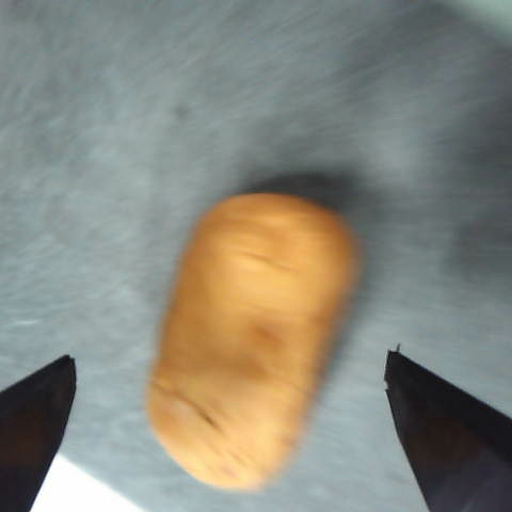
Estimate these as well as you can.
(1) gripper cam: up or down to line up with the potato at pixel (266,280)? Use a full sentence.
Solution: For the fingers to point right at the potato, the wrist-cam view says move up.
(2) Give the lateral move that would center the gripper on the potato. (in millimeters) Use a full sentence.
Solution: The horizontal offset in the image from the tool tip to the potato is 8 millimeters to the right.
